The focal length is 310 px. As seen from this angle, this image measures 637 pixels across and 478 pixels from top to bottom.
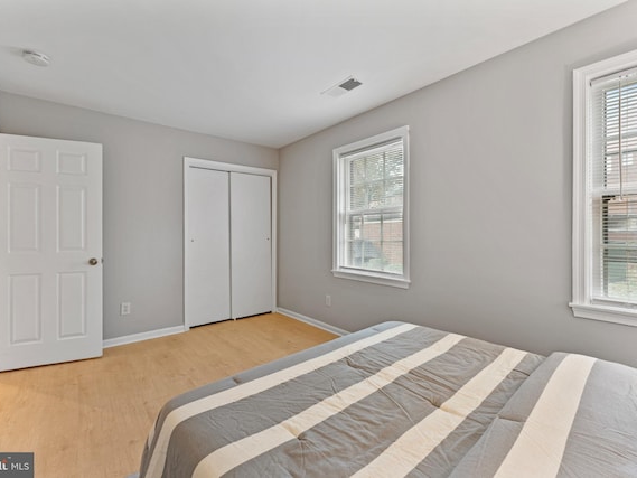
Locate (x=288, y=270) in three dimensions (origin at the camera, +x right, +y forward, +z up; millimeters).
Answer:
(-426, 4303, -439)

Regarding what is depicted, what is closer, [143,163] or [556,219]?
[556,219]

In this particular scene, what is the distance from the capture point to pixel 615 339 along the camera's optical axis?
1.74 metres

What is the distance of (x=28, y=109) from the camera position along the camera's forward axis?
2.76 metres

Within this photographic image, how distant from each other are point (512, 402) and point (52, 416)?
256 centimetres

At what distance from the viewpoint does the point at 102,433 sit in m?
1.78

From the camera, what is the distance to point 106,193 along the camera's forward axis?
3145 mm

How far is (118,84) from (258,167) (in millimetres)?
1929

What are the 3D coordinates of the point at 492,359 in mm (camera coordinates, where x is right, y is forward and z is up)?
(803, 1435, -560)

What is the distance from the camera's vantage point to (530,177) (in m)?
2.03

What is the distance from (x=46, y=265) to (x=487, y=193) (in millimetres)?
3698

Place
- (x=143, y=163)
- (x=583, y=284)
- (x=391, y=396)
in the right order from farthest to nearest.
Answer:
(x=143, y=163) > (x=583, y=284) > (x=391, y=396)

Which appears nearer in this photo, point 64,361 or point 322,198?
point 64,361

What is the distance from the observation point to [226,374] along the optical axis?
101 inches

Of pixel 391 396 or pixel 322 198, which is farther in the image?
pixel 322 198

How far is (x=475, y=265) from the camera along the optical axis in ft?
7.63

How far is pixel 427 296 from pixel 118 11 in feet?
9.44

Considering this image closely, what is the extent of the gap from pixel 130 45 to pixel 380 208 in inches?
94.0

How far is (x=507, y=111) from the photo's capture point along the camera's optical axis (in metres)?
2.14

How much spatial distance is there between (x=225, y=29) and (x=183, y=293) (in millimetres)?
2826

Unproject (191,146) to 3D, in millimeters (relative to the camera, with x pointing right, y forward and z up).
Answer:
(-1530, 3693, 1123)

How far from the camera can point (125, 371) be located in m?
2.59

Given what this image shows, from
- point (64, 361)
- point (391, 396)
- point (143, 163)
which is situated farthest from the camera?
point (143, 163)
